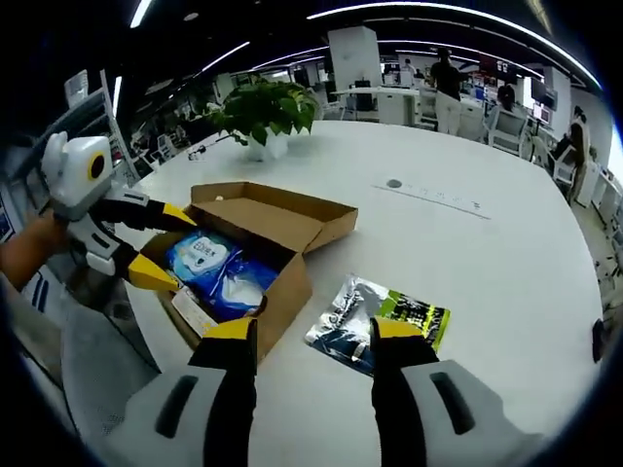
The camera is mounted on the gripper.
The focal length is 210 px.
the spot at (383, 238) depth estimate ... 13 inches
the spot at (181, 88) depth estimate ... 164 inches
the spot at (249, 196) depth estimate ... 19 inches
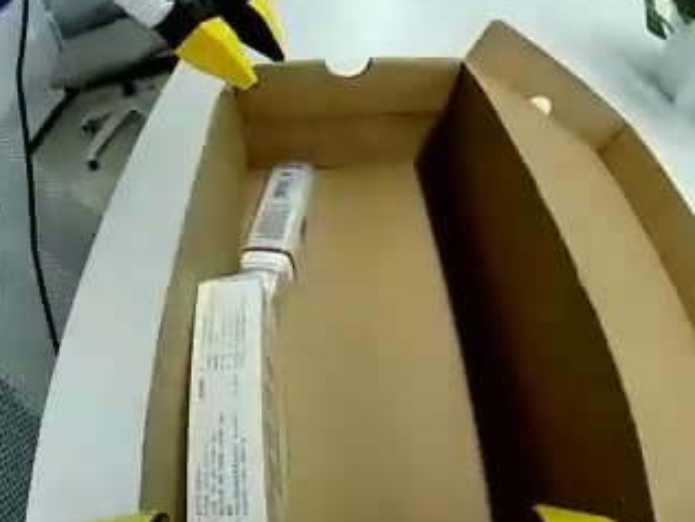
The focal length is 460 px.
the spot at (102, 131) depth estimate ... 65 inches
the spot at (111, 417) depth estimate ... 9 inches
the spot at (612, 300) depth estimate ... 7 inches
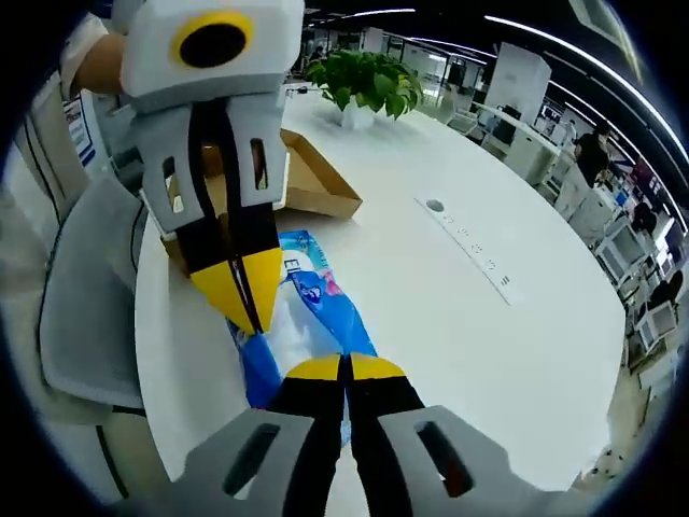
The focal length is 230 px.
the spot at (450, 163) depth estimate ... 24 inches
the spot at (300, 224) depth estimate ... 15 inches
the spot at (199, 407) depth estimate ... 7 inches
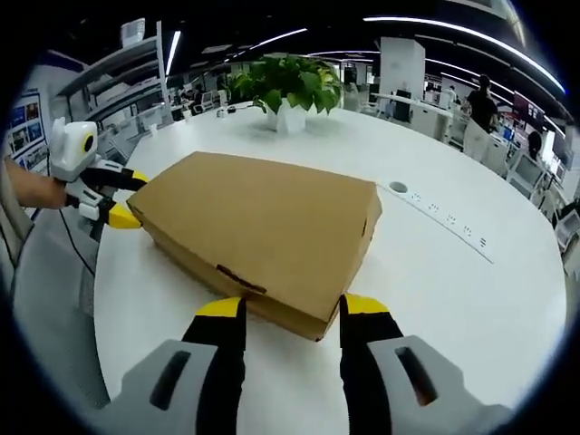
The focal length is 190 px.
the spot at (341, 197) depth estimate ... 7 inches
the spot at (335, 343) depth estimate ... 6 inches
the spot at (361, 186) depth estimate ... 7 inches
